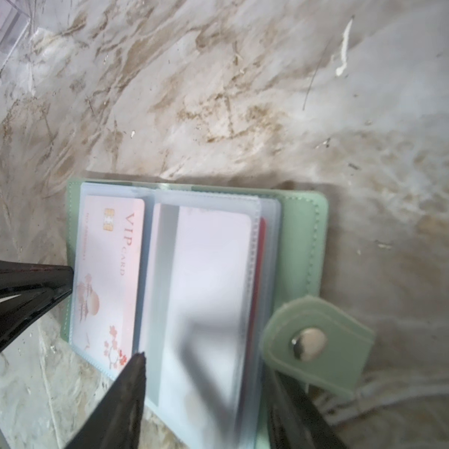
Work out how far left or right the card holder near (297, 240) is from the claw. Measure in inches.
right 1.4 inches

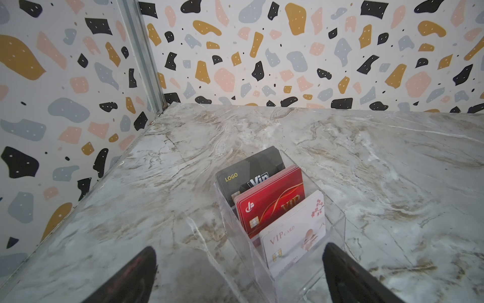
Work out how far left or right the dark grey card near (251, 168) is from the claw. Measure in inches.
right 0.7 inches

